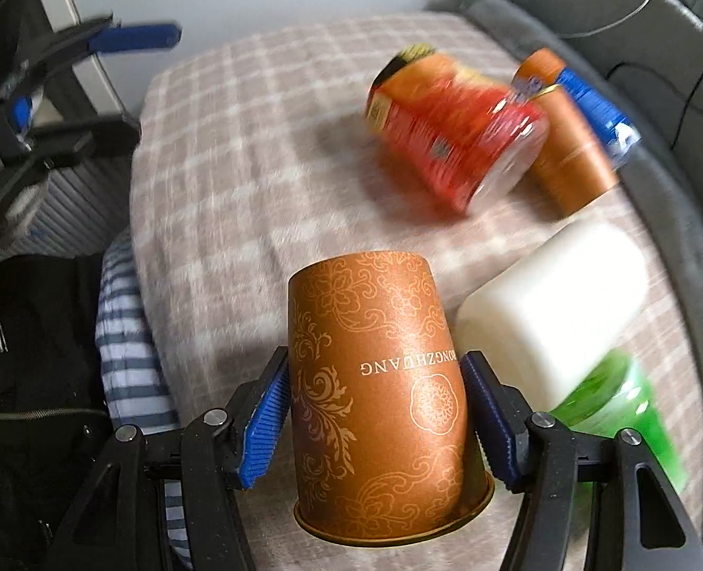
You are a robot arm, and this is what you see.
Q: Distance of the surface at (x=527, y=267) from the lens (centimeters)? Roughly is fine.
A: ~14 centimeters
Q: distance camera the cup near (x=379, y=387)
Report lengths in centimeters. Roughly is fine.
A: ~8 centimeters
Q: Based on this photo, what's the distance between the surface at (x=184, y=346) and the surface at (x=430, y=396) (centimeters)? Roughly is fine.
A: ~15 centimeters
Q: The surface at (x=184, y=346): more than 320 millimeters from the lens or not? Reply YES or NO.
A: NO
